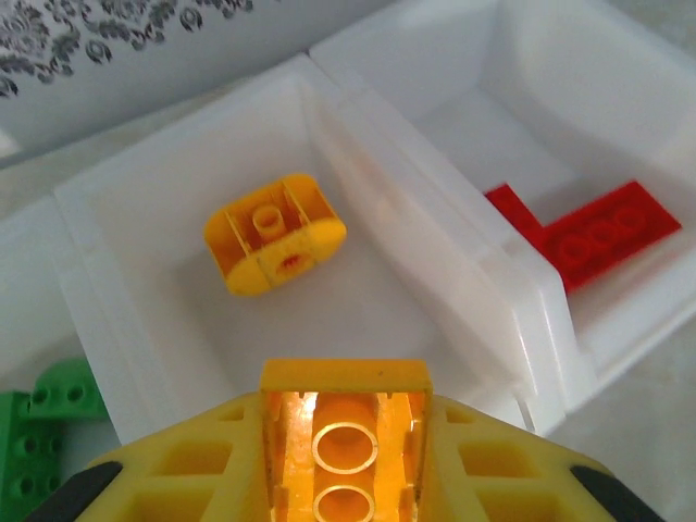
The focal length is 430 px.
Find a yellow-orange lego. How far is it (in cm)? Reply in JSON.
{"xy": [266, 238], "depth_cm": 19.5}
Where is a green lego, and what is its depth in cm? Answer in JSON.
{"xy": [66, 394], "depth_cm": 18.2}
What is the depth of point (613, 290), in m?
0.177
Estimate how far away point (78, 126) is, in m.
0.292
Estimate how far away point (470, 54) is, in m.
0.239
